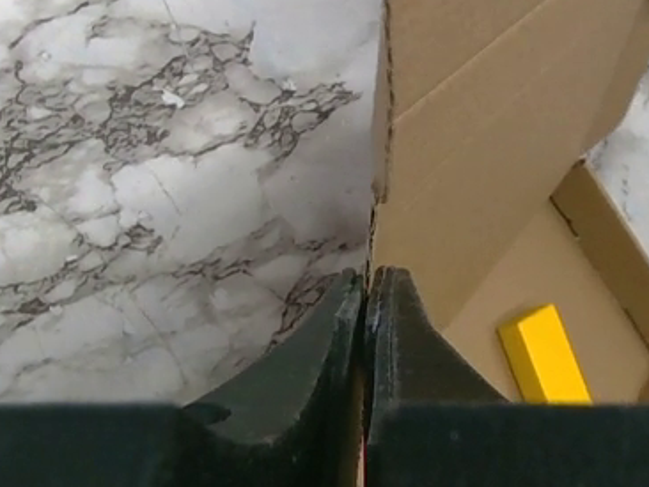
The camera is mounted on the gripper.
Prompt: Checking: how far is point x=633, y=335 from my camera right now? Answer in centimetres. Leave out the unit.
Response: 37.6

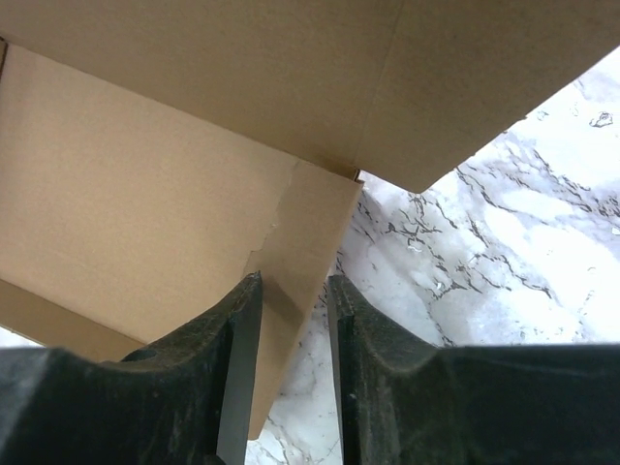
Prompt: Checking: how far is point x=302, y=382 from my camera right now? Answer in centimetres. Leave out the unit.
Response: 20.3

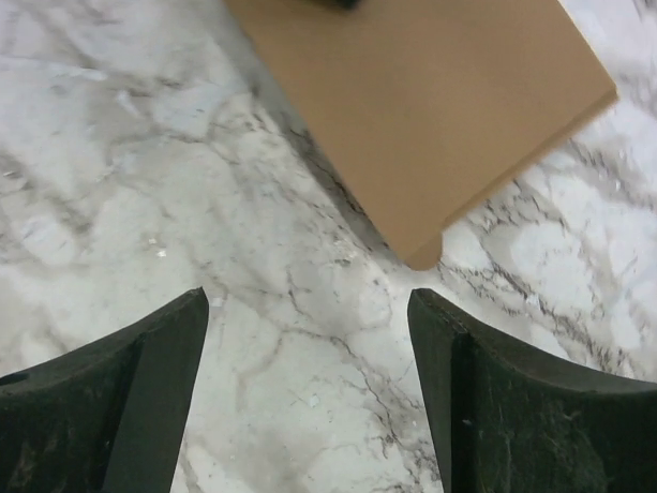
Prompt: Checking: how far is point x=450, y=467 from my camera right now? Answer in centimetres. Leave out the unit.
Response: 10.5

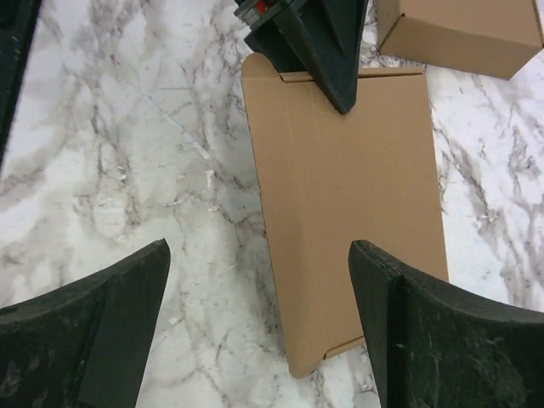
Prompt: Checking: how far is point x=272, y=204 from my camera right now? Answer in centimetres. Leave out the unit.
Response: 21.3

